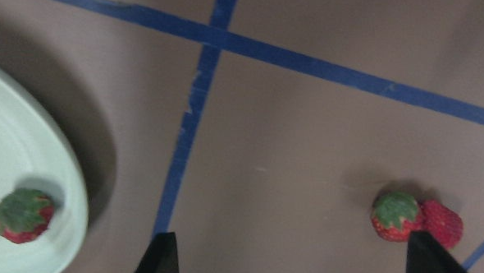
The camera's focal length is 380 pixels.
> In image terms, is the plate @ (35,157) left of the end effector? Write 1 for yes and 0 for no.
1
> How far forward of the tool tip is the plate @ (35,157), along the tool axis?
Roughly 6.0 centimeters ahead of the tips.
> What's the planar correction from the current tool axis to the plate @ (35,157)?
It's 14.2 centimeters to the left and 2.1 centimeters up in the gripper's frame.
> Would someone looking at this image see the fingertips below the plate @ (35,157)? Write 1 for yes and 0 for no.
1.
